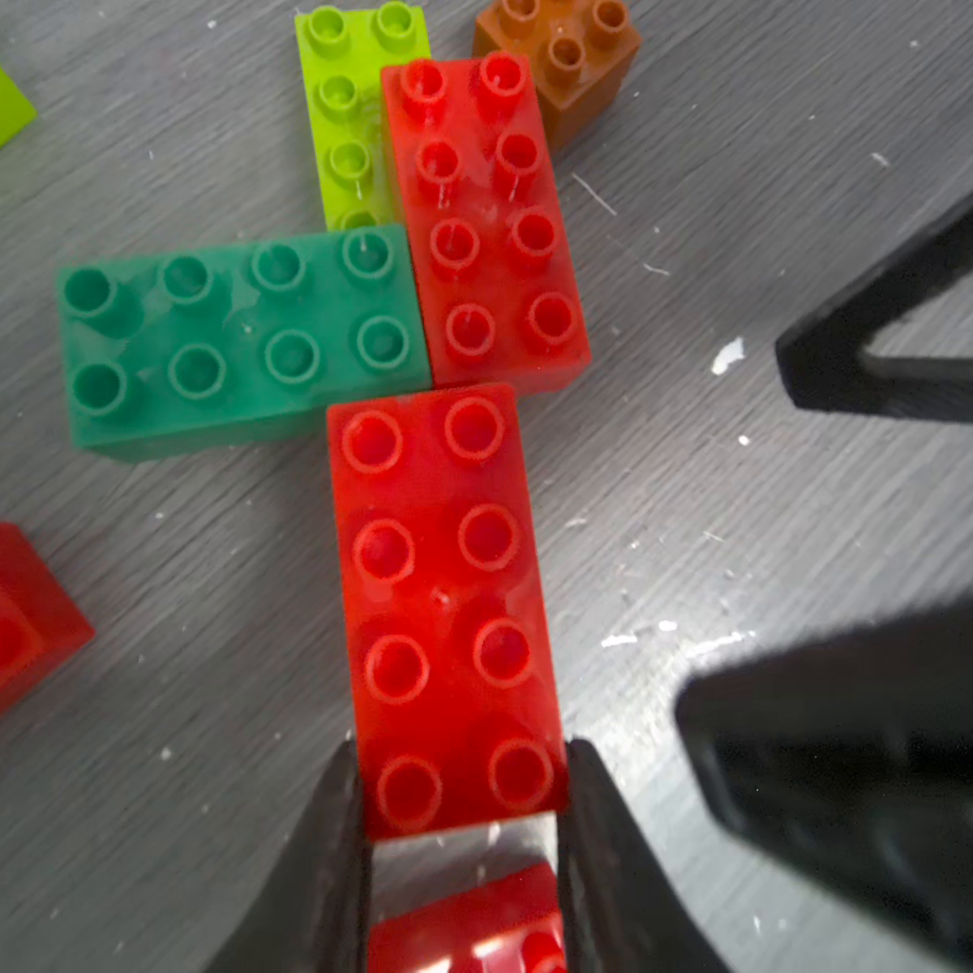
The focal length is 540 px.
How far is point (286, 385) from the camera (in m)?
0.096
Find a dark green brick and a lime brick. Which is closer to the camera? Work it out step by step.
Dark green brick: at (217, 342), depth ≈ 9.9 cm
Lime brick: at (353, 42), depth ≈ 12.8 cm
Compare the depths: 9.9 < 12.8
Closer to the camera: dark green brick
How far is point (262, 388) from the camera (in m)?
0.098
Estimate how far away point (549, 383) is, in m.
0.110
